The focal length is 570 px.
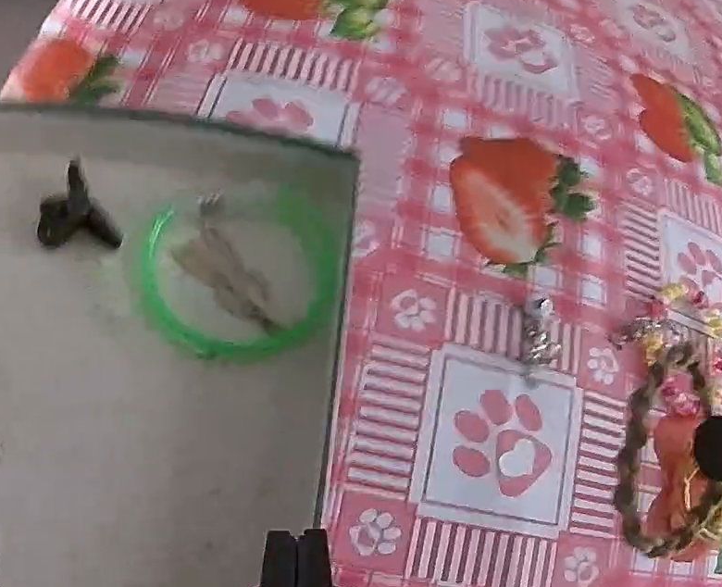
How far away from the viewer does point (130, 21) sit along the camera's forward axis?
0.289 metres

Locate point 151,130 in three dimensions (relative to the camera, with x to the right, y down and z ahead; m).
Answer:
(-0.084, -0.071, 0.221)

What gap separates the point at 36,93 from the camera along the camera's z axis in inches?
9.84

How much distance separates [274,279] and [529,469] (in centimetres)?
13.5

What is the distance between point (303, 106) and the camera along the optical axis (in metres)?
0.281

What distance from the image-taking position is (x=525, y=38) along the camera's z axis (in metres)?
0.343

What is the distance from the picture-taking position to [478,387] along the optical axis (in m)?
0.241

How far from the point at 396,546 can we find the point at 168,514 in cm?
9.0

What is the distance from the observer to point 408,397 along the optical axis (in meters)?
0.233

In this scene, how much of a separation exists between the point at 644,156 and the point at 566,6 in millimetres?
137

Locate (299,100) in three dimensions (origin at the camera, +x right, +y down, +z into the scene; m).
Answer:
(-0.029, -0.100, 0.282)

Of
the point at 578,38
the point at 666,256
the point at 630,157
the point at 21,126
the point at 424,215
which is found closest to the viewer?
the point at 21,126

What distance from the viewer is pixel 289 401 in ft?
0.705

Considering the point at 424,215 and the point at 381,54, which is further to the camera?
the point at 381,54

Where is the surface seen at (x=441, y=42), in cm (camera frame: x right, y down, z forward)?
(5.1, -15.4, 32.2)

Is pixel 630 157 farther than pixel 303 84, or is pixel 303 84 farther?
pixel 630 157

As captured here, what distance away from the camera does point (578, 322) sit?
0.265 metres

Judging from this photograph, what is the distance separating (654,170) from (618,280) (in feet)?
0.316

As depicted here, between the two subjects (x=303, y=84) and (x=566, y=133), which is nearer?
(x=303, y=84)

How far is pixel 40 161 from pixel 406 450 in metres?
0.205

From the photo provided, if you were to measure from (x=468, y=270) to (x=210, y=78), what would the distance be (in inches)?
6.42

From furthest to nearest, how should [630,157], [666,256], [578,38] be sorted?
1. [578,38]
2. [630,157]
3. [666,256]

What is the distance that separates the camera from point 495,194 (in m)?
0.283
